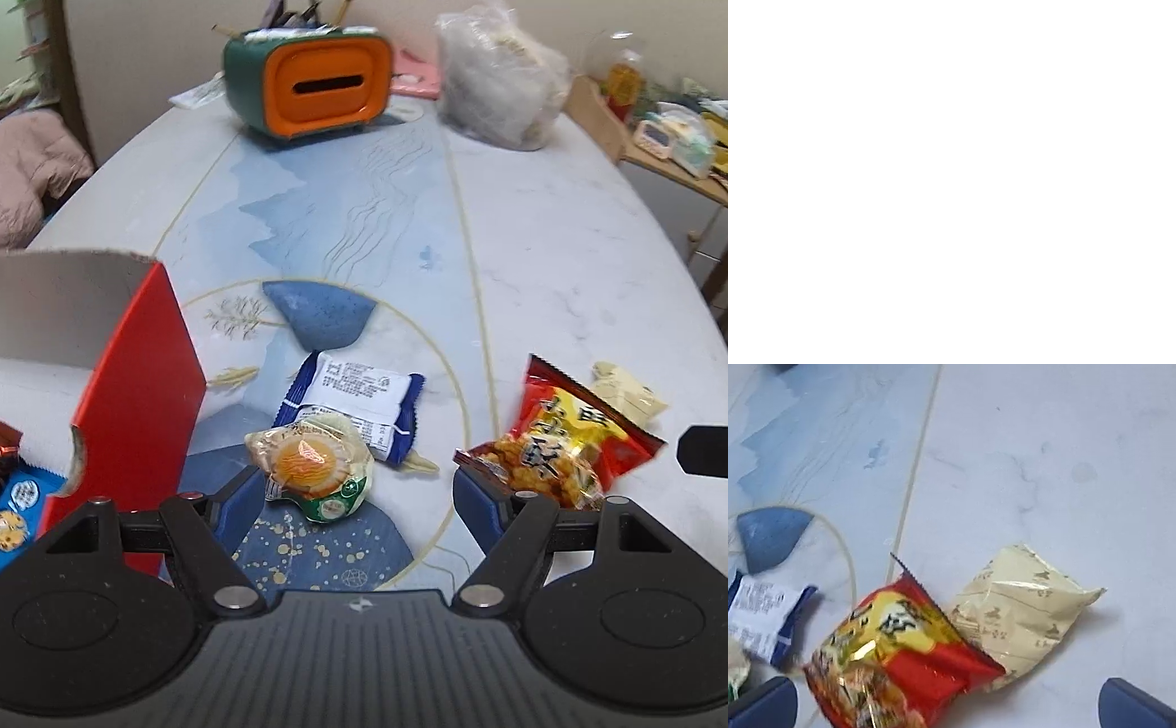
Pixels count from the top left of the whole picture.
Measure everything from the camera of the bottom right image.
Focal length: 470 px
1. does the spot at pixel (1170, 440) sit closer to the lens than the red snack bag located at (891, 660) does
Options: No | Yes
No
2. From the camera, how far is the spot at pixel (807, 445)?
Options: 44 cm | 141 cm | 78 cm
44 cm
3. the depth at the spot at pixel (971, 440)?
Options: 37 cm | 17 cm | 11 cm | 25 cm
37 cm
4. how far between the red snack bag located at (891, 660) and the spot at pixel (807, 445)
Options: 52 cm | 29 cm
29 cm
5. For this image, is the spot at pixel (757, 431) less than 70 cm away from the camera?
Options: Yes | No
Yes
